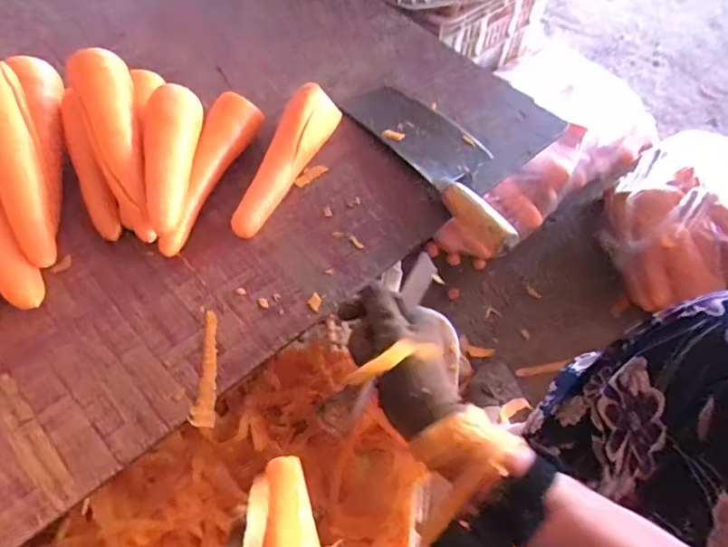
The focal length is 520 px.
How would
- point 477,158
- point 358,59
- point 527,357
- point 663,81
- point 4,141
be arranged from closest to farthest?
1. point 4,141
2. point 477,158
3. point 358,59
4. point 527,357
5. point 663,81

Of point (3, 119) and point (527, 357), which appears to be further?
point (527, 357)

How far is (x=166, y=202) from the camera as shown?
0.455 meters

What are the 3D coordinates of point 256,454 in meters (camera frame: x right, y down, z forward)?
(-0.124, 0.209, 0.601)

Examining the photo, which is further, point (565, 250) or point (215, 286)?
point (565, 250)

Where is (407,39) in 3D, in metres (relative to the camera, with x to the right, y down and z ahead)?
(0.058, -0.311, 0.692)

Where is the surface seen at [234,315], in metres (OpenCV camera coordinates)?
(-0.116, 0.038, 0.469)

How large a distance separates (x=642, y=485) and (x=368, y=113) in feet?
1.491

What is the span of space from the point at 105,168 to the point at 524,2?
2.681 ft

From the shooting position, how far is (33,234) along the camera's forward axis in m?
0.458

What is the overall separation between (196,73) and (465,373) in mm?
579

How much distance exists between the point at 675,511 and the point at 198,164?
1.631 feet

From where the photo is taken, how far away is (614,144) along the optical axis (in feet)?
2.956

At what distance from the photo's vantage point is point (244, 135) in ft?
1.793

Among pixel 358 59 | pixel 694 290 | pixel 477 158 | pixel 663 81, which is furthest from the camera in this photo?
pixel 663 81

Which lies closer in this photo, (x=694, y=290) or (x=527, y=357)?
(x=694, y=290)

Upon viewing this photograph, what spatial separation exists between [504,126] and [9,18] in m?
0.645

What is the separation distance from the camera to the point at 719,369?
1.245 feet

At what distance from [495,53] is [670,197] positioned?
44.4 cm

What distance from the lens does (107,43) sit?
649 millimetres

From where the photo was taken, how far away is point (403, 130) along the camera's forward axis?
59.0cm

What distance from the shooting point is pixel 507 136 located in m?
0.597

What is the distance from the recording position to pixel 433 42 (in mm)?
691
